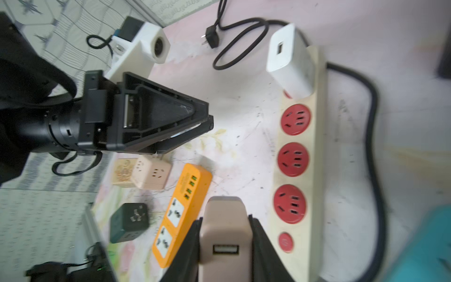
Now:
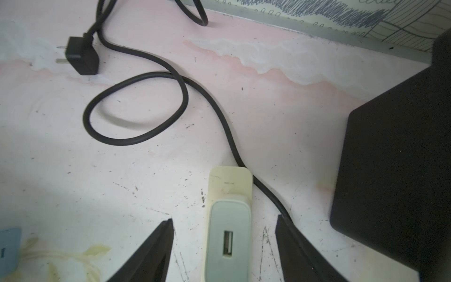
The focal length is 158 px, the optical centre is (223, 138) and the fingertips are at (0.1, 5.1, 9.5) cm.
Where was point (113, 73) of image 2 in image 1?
[226, 41]
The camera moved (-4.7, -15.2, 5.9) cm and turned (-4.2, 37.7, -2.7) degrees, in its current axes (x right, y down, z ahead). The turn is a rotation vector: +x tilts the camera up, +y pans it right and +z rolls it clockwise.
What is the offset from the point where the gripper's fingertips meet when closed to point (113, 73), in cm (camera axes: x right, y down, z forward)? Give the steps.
Match in image 1: (226, 41)
Lens distortion: small, but non-square pixels can throw off triangulation
Depth by eye: about 22.2 cm
Right of the camera: about -15.4 cm
Down from the camera: about -8.5 cm
From the fingertips = (right, down, depth) - fingertips = (-15.4, -8.5, 22.2) - (0.1, 5.1, 9.5) = (-15.5, -13.6, 12.7) cm
If I closed now, would that point be between the fingertips? no
